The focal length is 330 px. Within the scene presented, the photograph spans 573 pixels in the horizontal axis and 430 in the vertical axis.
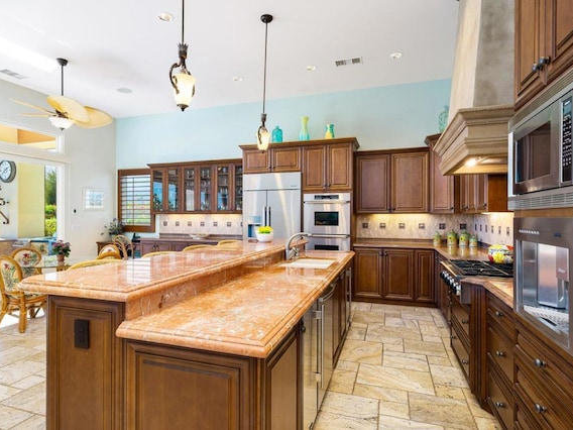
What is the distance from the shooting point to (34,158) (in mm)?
5652

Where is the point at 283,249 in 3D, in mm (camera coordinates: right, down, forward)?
(-30, 371, 3562)

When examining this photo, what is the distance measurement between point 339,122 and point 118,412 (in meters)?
5.51

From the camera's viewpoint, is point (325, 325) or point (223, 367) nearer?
point (223, 367)

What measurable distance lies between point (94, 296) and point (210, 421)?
2.36 feet

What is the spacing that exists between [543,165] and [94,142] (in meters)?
7.64

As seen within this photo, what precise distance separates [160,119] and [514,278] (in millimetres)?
7195

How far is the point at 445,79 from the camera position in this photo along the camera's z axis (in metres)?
5.52

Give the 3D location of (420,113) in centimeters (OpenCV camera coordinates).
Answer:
(222, -169, 566)

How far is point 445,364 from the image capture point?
10.6 ft

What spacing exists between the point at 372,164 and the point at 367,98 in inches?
47.9

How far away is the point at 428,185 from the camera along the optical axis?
5.34 m

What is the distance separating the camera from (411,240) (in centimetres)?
577

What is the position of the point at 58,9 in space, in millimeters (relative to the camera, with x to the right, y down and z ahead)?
(-2453, -2203, 3486)

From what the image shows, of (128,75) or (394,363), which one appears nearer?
(394,363)

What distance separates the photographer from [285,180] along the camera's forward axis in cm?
565

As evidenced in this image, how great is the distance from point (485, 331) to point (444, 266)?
1307 mm

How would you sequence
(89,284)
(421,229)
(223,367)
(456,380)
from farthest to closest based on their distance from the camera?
(421,229) → (456,380) → (89,284) → (223,367)

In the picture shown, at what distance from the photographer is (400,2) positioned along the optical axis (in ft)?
11.5

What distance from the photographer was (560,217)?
130 centimetres

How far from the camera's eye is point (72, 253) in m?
6.44

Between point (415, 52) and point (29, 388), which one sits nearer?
point (29, 388)

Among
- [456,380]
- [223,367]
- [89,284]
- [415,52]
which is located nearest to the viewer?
[223,367]
